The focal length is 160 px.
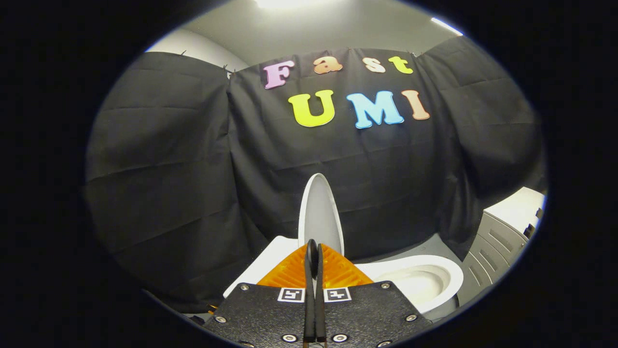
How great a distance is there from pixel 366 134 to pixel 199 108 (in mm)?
1093

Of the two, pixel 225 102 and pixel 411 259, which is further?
pixel 225 102

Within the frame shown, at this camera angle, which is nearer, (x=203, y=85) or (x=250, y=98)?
(x=203, y=85)

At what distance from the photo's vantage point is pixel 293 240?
1.789ft

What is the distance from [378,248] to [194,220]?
4.212ft

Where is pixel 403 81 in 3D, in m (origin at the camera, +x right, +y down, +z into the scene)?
(0.683, -0.885, 0.852)

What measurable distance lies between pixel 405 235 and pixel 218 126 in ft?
5.461

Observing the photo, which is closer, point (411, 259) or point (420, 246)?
point (411, 259)

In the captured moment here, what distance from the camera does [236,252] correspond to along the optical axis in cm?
84.3

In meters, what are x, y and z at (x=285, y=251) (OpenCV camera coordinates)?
(-0.100, 0.269, 0.468)

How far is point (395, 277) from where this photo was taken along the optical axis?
0.410 meters

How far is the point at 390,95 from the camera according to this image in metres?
0.889

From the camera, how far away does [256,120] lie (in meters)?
0.954

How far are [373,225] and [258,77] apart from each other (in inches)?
61.10

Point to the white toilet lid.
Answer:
[319, 212]

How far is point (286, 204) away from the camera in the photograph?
3.445ft

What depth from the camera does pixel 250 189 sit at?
993 millimetres

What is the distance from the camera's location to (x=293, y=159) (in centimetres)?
99.6
